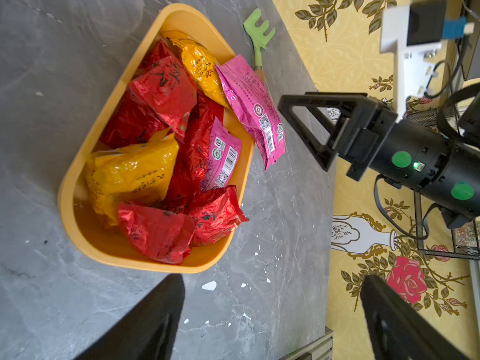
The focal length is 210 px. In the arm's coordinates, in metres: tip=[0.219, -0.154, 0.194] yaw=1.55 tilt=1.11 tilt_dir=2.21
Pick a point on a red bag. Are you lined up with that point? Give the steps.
Red bag: at (158, 231)
Spot straight below the gripper: (131, 248)
Error right in the picture ≈ 0.009 m
Error up in the picture ≈ 0.013 m
Picture right, in the arm's axes = (cos(yaw), sin(yaw)) = (cos(1.55), sin(1.55)) = (0.021, 1.000)
Picture up, in the arm's axes = (-sin(yaw), cos(yaw)) = (-1.000, 0.021)
Move = error right · picture right + error up · picture up = 0.009 · (0.021, 1.000) + 0.013 · (-1.000, 0.021) = (-0.013, 0.009) m
Goal = tip + move = (0.219, -0.154) + (-0.013, 0.009) = (0.206, -0.145) m
Length of the move = √((-0.013)² + 0.009²) = 0.016 m
Lined up (within 0.02 m)? 0.016 < 0.02, so yes
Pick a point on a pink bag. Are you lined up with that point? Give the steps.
Pink bag: at (243, 87)
Spot straight below the gripper: (131, 248)
Error right in the picture ≈ 0.101 m
Error up in the picture ≈ 0.157 m
Picture right, in the arm's axes = (cos(yaw), sin(yaw)) = (cos(1.55), sin(1.55)) = (0.021, 1.000)
Picture up, in the arm's axes = (-sin(yaw), cos(yaw)) = (-1.000, 0.021)
Move = error right · picture right + error up · picture up = 0.101 · (0.021, 1.000) + 0.157 · (-1.000, 0.021) = (-0.155, 0.104) m
Goal = tip + move = (0.219, -0.154) + (-0.155, 0.104) = (0.064, -0.050) m
Length of the move = √((-0.155)² + 0.104²) = 0.187 m
Lined up (within 0.02 m)? 0.187 ≥ 0.02, so no
